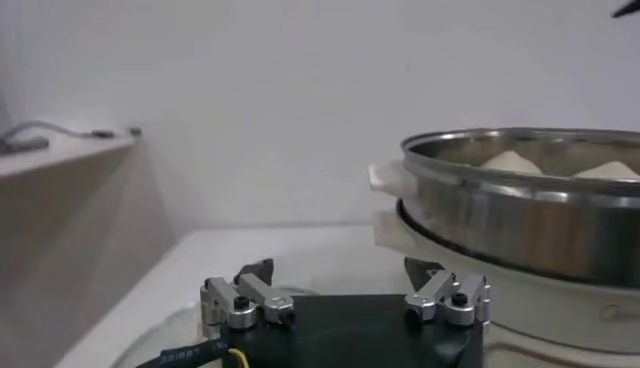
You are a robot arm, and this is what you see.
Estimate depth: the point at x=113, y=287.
approx. 29.9 in
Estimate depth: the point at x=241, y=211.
approx. 28.1 in
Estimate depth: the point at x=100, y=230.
approx. 28.2 in
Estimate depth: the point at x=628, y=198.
approx. 8.0 in
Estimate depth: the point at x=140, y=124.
approx. 25.9 in
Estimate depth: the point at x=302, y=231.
approx. 27.2 in
